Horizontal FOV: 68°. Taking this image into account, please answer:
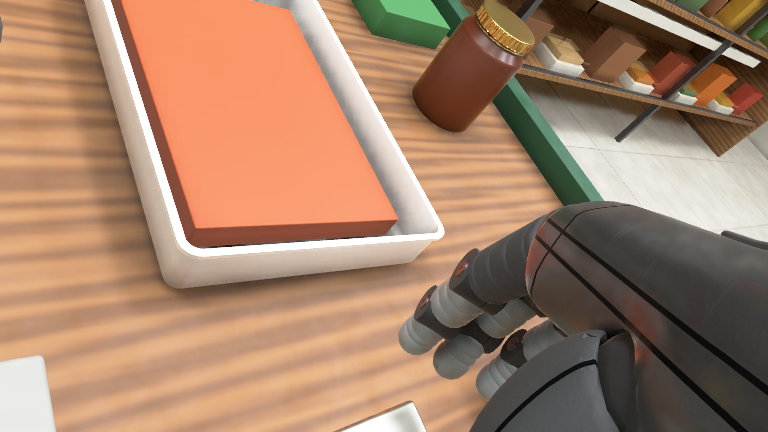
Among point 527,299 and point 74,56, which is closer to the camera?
point 527,299

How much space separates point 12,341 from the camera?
35.4cm

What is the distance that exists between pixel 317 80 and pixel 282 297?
0.28 metres

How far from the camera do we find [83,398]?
1.167 ft

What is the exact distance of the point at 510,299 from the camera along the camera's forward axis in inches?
5.54

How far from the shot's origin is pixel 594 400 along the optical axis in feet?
0.23

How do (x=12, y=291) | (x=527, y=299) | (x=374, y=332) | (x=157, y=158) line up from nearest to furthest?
(x=527, y=299)
(x=12, y=291)
(x=157, y=158)
(x=374, y=332)

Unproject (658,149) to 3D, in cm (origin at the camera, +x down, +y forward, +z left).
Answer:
(-44.1, 379.9, -181.9)

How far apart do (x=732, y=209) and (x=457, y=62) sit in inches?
151.27

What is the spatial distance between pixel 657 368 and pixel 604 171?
3.23 metres

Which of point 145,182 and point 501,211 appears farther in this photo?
point 501,211

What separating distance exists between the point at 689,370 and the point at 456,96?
0.73m

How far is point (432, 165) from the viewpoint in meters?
0.74

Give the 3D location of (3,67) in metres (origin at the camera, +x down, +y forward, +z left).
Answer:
(-0.123, 0.476, 0.316)

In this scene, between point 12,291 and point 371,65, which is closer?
point 12,291

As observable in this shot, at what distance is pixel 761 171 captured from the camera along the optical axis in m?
4.96

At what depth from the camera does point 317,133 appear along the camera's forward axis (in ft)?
1.95

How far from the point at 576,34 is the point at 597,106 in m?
0.71

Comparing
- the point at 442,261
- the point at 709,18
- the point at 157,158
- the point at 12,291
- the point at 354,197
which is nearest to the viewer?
the point at 12,291

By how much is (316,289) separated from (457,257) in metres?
0.20

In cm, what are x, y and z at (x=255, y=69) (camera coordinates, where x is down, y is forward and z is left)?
(-15.5, 60.5, 13.6)

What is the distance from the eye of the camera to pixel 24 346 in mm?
356

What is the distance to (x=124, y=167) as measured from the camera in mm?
479
